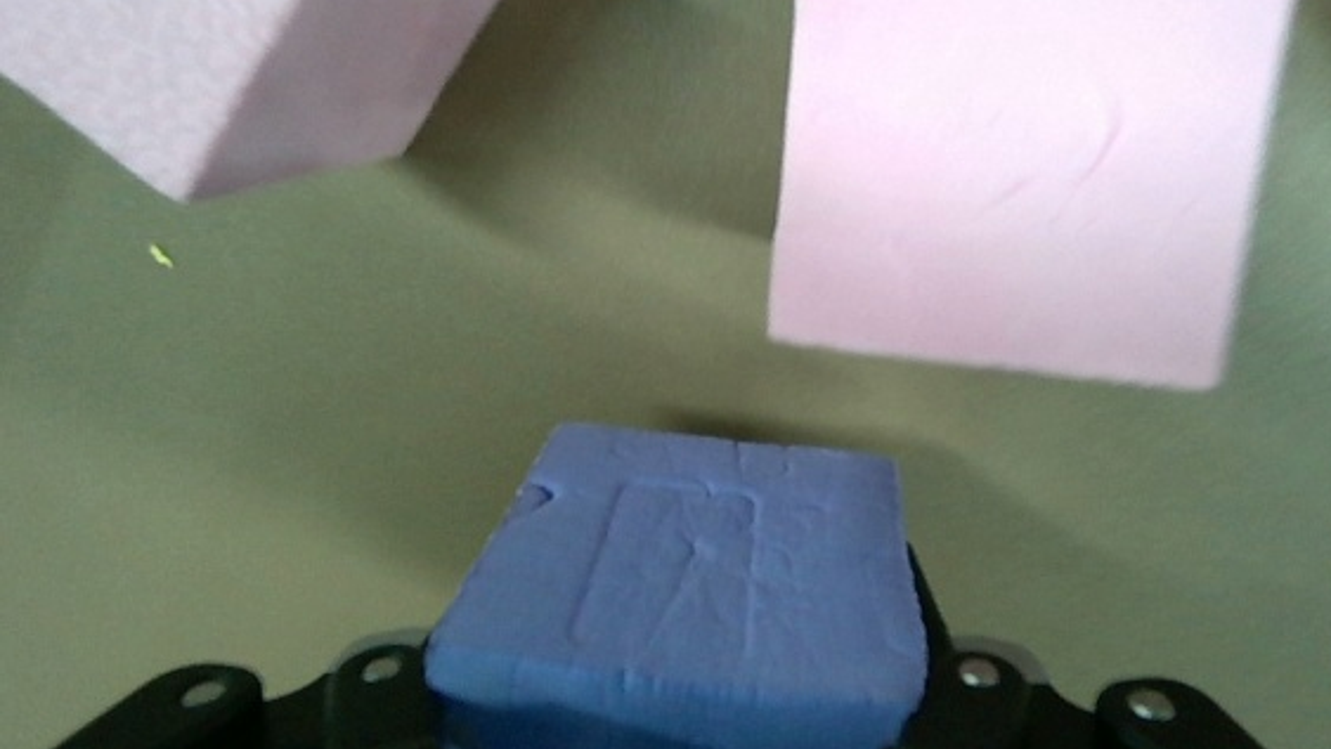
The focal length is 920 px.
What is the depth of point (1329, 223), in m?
0.171
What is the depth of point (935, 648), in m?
0.121
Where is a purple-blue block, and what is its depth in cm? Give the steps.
Location: (679, 636)
Endpoints: (440, 623), (920, 623)
Span in pixels = 920 - 440 = 480 px
Actual span ≈ 6.0 cm
Depth = focal length * actual span / span in pixels = 920 * 6.0 / 480 = 11.5 cm
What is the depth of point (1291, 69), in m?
0.166
